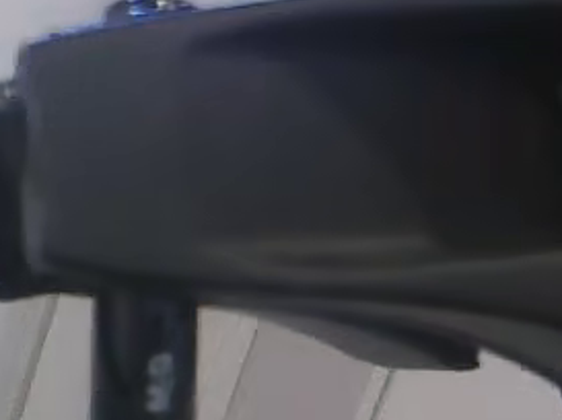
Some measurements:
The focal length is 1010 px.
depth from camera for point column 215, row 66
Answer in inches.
3.5in.
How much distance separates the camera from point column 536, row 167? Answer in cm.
9.6cm.
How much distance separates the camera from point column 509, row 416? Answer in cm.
170.4cm.
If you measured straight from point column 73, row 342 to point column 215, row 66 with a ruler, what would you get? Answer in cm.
177.3cm.
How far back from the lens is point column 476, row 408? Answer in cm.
171.0cm.
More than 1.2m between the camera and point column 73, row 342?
Yes.
